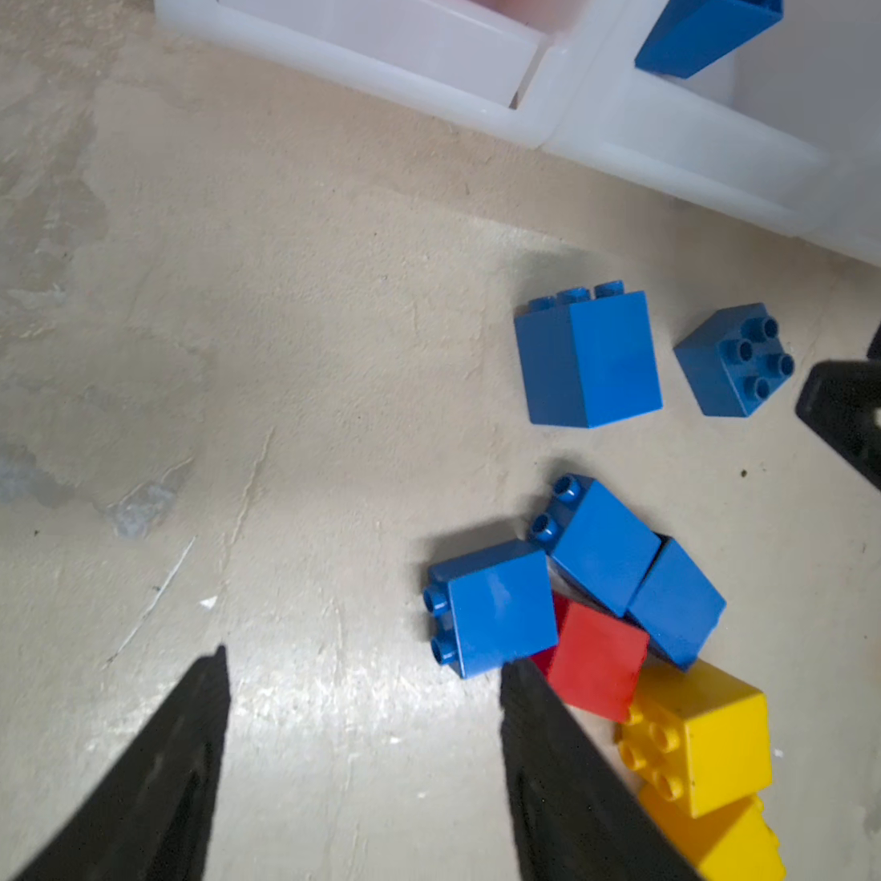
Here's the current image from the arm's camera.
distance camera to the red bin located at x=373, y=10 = 146 mm
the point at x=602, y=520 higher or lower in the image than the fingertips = higher
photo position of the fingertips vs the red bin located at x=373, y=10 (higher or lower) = lower
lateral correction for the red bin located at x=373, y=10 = 3 mm to the right
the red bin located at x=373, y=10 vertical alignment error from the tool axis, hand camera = 107 mm up
